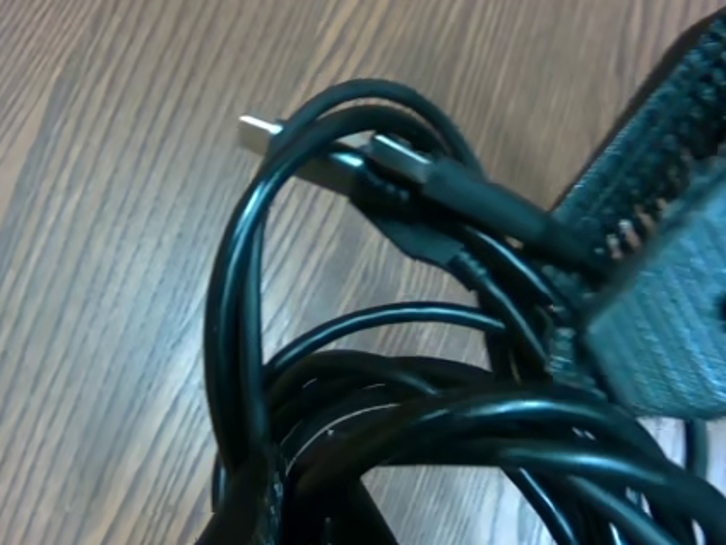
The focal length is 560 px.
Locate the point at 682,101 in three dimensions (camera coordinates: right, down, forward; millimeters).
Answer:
(66, -35, 122)

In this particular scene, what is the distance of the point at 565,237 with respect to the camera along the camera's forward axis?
0.387ft

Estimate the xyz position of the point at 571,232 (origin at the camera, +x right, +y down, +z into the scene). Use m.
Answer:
(0.043, -0.008, 0.120)

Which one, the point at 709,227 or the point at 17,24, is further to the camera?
the point at 17,24

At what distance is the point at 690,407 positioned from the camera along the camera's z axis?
0.08 m

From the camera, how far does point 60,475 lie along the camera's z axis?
24.0 centimetres

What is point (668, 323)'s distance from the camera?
0.250ft

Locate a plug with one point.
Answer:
(401, 167)

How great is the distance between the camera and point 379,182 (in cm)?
10.9

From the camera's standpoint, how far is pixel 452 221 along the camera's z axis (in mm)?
111

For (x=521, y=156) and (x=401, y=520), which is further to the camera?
(x=521, y=156)

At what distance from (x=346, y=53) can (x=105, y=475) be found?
251mm

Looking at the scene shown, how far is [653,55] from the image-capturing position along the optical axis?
1.112 feet

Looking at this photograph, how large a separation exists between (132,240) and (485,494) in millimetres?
211

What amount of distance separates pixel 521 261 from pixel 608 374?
0.122ft

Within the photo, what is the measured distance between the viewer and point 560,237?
117mm

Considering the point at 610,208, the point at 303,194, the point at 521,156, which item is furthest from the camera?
the point at 521,156

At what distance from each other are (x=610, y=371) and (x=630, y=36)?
12.81 inches
